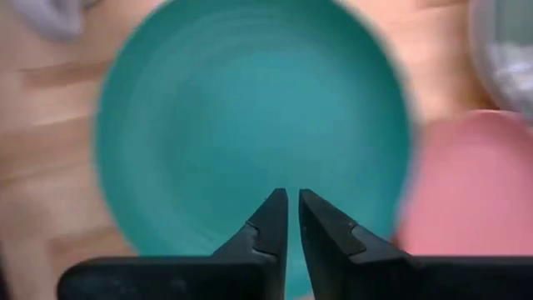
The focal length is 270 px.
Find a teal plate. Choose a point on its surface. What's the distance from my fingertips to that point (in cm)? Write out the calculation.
Where the fingertips would meet: pixel (293, 199), depth ≈ 11.0 cm
Teal plate: pixel (252, 105), depth ≈ 23.7 cm
Forward = object depth - fingertip depth = 23.7 - 11.0 = 12.7 cm
Right of the fingertips ≈ -2.4 cm
Down from the fingertips ≈ -6.0 cm
Distance = √(forward² + right² + down²) = √(12.7² + (-2.4)² + (-6.0)²) = 14.2 cm
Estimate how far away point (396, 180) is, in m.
0.240
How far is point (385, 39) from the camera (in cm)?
26.2
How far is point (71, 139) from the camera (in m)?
0.215
